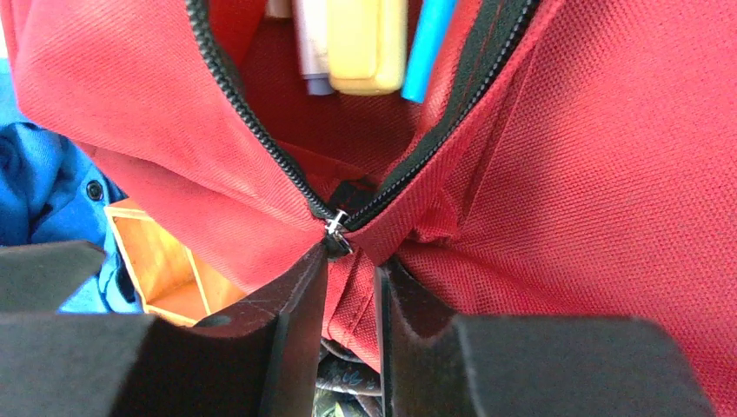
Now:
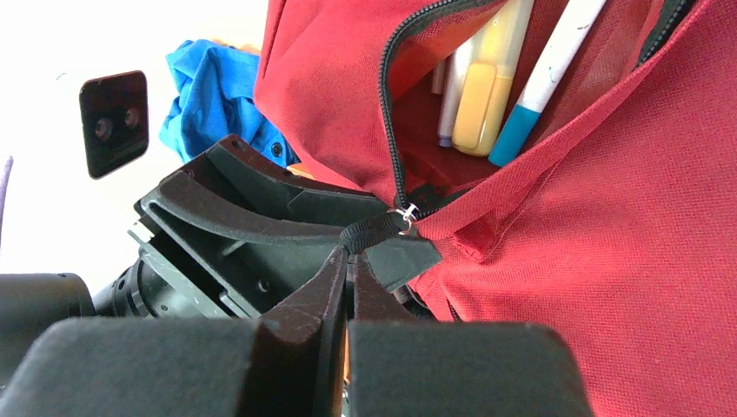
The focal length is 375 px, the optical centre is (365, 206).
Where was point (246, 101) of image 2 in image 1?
[22, 127]
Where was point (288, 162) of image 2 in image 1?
[112, 201]
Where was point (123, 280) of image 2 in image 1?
out of view
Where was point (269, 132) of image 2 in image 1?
[79, 168]
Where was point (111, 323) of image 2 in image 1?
on the gripper
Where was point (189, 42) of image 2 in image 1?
out of view
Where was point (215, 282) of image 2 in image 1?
moved
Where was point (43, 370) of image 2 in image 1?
on the gripper
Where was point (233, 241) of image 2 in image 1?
moved
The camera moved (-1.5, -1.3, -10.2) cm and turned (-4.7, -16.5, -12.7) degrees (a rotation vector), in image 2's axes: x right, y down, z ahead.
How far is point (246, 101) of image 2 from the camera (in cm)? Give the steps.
In image 1: (22, 127)
Lens distortion: small
With the camera's turn undone = (22, 127) rotated by (4.7, 16.5, 12.7) degrees = (199, 59)
Shift in x = 199 - 246 = -47 px
Pixels from centre = 199 - 365 = -166 px
Depth = (focal length * move right - pixels from centre * move ahead) / shift = (375 * (-1.5) - (-166) * (-10.2)) / (-47) = (-562.5 - 1693.2) / (-47) = -2255.7 / (-47) = 48.0 cm
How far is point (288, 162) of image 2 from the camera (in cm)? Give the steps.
In image 1: (112, 201)
Lens distortion: small
With the camera's turn undone = (112, 201) rotated by (4.7, 16.5, 12.7) degrees = (254, 135)
Shift in x = 254 - 288 = -34 px
Pixels from centre = 254 - 365 = -111 px
Depth = (focal length * move right - pixels from centre * move ahead) / shift = (375 * (-1.5) - (-111) * (-10.2)) / (-34) = (-562.5 - 1132.2) / (-34) = -1694.7 / (-34) = 49.8 cm
